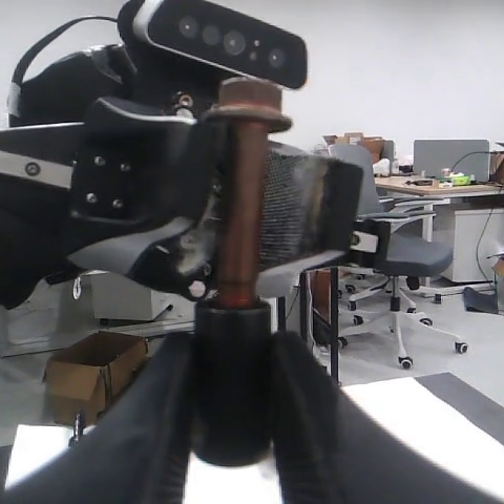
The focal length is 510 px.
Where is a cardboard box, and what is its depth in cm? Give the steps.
Location: (87, 373)
Opposite edges: (52, 410), (124, 335)
Size in pixels = sqrt((124 - 52)^2 + (410 - 335)^2) = 104 px
Actual size ≈ 42.8 cm
Distance from the camera = focal length * actual size / size in pixels = 510 * 42.8 / 104 = 209.9 cm
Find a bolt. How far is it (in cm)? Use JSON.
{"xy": [34, 168], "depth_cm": 17.6}
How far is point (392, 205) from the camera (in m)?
3.155
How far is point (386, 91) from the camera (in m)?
4.625
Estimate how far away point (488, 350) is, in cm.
259.9
